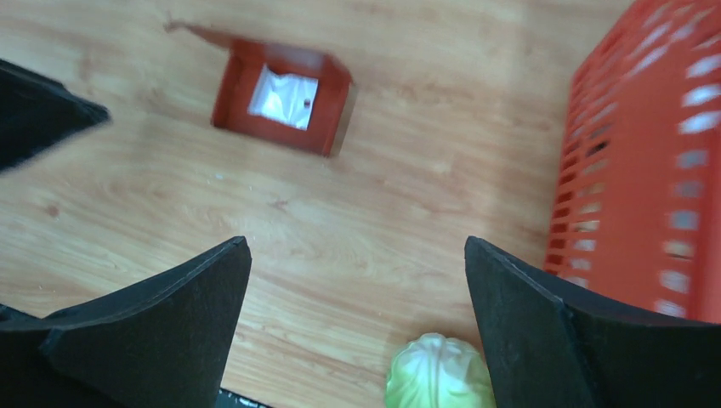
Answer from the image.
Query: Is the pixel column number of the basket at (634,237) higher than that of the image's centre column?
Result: Yes.
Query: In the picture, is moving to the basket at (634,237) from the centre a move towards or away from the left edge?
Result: Away from.
